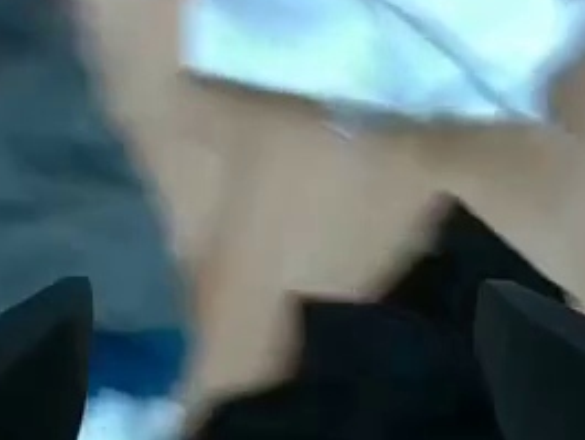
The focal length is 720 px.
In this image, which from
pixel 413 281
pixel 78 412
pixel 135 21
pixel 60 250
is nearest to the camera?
pixel 78 412

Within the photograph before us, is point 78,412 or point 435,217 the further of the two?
point 435,217

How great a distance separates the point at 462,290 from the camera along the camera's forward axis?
0.306 metres

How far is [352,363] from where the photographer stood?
271 mm

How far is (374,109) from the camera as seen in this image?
1.026ft

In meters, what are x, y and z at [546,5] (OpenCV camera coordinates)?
(0.109, -0.093, 0.317)

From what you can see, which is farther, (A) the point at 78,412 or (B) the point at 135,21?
(B) the point at 135,21

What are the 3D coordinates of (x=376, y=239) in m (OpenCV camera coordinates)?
(0.035, 0.008, 0.309)

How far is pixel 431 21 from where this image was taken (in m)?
0.296

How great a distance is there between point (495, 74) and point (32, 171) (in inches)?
7.36

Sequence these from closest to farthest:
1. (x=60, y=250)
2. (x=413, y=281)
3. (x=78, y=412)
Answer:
(x=78, y=412) → (x=60, y=250) → (x=413, y=281)

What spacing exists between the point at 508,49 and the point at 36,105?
19.0 centimetres

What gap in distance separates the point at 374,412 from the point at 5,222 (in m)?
0.145

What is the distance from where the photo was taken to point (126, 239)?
0.250 metres

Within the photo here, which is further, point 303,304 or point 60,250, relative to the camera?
point 303,304

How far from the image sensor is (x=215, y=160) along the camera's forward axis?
279mm

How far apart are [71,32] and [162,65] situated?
0.128 ft

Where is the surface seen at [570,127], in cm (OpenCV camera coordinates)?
(13.7, -4.7, 37.0)

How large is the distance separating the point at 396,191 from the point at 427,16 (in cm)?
7.4

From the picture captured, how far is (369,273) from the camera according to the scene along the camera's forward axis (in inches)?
12.03

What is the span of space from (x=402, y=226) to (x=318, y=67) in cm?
7.8

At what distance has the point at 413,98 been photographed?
0.300 metres

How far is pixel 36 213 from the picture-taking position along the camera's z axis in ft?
0.760
